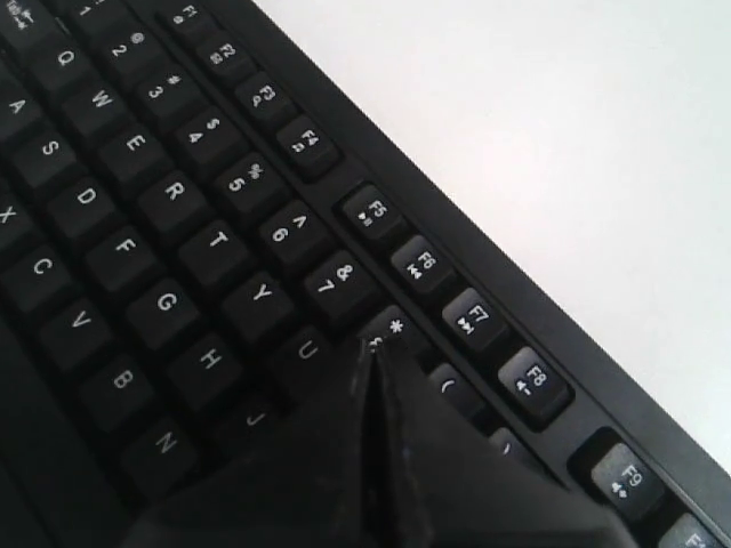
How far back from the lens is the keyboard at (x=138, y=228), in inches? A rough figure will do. 6 inches from the camera.
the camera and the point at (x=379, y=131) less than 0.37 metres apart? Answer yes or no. Yes.
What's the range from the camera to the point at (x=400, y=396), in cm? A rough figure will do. It's about 9 centimetres away.
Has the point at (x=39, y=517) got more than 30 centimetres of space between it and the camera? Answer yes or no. No.
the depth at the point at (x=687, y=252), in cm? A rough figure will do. It's roughly 16 centimetres from the lens.
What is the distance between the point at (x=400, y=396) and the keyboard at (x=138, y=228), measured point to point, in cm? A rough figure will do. Just about 9 centimetres.
